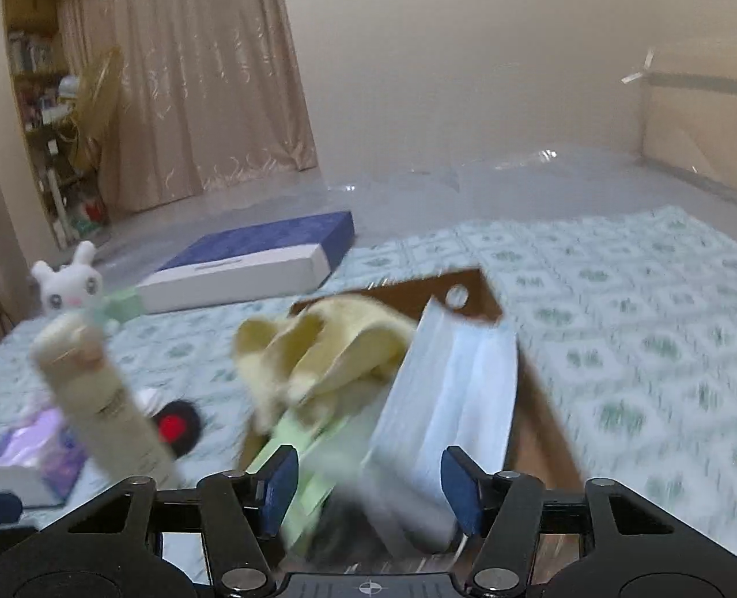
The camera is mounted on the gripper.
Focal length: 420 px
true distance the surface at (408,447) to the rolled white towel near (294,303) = rolled white towel not visible
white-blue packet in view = yes
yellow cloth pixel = (312,346)
